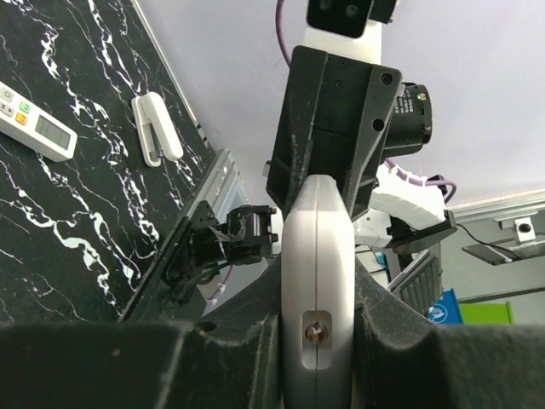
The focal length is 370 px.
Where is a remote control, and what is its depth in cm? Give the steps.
Pixel: (1, 108)
Endpoints: (5, 134), (27, 100)
Apparent span = √((27 − 5)² + (134 − 100)²) = 40 px
True span ≈ 3.9 cm
Depth = focal length × true span / apparent span = 370 × 3.9 / 40 = 36.1 cm
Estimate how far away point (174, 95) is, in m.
0.671
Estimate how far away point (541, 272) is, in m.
3.200
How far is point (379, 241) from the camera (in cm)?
59.3
